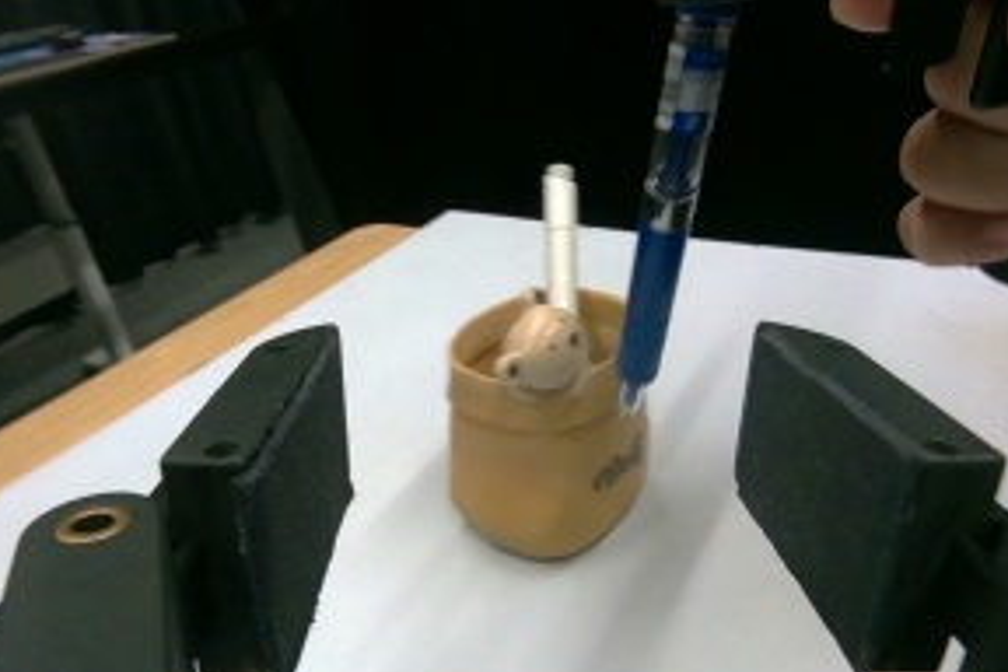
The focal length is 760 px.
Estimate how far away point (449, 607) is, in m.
0.281
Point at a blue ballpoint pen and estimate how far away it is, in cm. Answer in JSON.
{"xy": [708, 71], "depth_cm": 15.2}
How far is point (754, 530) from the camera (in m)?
0.297
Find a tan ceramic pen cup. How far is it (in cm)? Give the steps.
Position in the image: (547, 449)
Edges: (454, 429), (646, 422)
Span in pixels = √((646 − 454)² + (429 − 422)²) = 192 px
Real span ≈ 7.2 cm
Depth = focal length × real span / span in pixels = 760 × 7.2 / 192 = 28.5 cm
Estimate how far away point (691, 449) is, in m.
0.342
